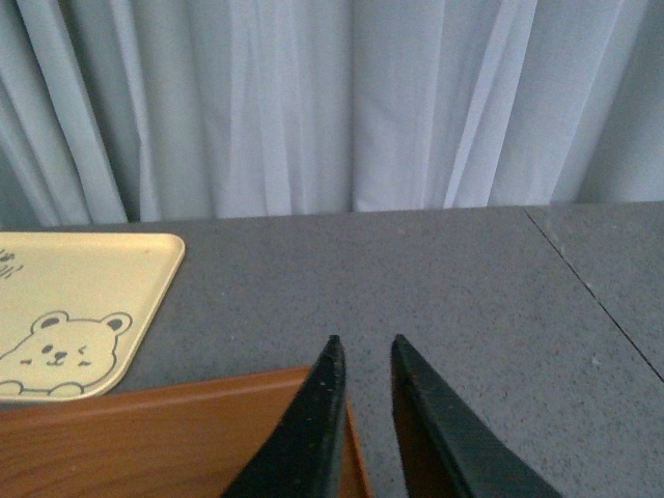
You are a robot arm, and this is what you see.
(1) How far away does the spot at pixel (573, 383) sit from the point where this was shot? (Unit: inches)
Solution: about 13.2 inches
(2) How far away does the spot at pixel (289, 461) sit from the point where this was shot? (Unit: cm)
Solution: about 6.2 centimeters
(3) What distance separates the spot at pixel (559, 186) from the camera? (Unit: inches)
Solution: about 22.6 inches
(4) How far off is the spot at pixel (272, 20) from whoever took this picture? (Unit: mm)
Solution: about 405 millimeters
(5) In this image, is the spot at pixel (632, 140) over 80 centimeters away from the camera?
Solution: no
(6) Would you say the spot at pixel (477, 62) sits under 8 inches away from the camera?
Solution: no
